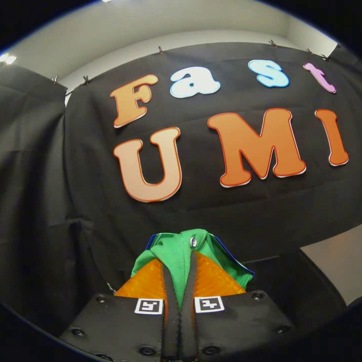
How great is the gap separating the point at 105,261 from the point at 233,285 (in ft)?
2.778

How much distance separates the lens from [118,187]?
75.5 cm

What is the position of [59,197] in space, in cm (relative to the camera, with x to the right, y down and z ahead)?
(-59.8, 8.5, 64.8)

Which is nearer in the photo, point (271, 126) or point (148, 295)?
point (148, 295)

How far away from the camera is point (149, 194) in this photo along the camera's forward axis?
2.317 feet

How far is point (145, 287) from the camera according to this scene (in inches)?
3.03

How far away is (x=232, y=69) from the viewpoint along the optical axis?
616 millimetres

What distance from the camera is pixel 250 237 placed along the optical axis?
589 millimetres

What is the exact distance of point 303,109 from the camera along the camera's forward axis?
522 millimetres

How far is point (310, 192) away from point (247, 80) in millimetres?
642

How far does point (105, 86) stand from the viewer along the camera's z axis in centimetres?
81.3

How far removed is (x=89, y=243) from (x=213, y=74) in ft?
3.777

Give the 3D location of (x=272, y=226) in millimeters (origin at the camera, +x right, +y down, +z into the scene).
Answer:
(371, 208, 566)

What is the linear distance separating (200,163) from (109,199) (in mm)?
488

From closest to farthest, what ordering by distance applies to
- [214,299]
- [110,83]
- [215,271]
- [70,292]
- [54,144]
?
1. [214,299]
2. [215,271]
3. [70,292]
4. [54,144]
5. [110,83]

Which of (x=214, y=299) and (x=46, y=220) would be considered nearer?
(x=214, y=299)

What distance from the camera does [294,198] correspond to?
0.544 meters
